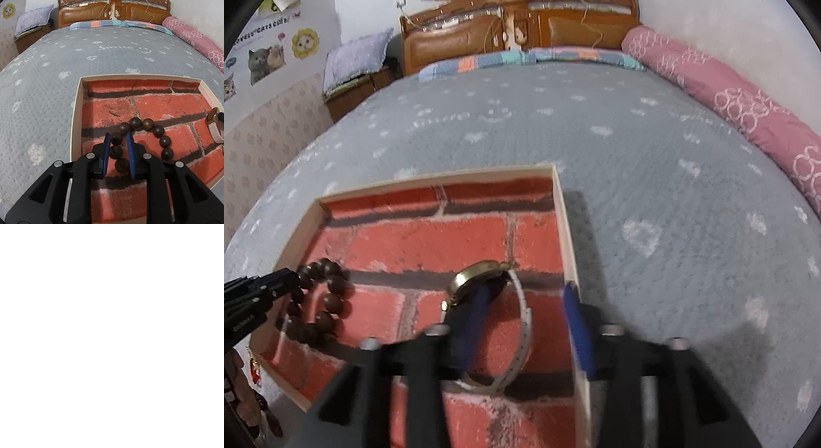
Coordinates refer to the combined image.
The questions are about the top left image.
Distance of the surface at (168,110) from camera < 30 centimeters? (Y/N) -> Y
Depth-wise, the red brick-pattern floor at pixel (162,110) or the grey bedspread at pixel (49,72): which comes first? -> red brick-pattern floor
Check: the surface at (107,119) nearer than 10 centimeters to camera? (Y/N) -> N
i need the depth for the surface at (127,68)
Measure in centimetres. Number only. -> 28.2
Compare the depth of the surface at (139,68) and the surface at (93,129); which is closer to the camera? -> surface at (93,129)
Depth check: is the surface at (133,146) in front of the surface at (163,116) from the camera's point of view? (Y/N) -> Y
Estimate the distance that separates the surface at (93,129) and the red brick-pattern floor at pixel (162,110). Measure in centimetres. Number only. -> 13.1
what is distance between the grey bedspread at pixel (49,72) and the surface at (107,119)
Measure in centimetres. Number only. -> 25.7
